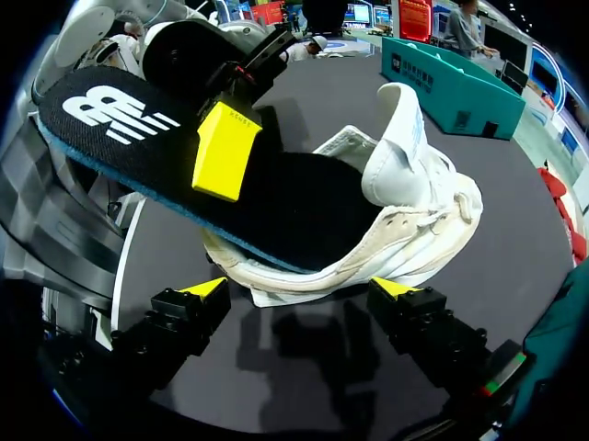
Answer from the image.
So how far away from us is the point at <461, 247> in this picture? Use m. approximately 0.139 metres
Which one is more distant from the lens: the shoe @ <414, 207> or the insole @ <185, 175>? the shoe
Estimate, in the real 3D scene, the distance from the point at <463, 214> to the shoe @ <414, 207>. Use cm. approximately 9.0 centimetres
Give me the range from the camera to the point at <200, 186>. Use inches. approximately 2.6 inches
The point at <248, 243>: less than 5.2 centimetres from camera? no
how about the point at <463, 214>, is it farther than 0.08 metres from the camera yes
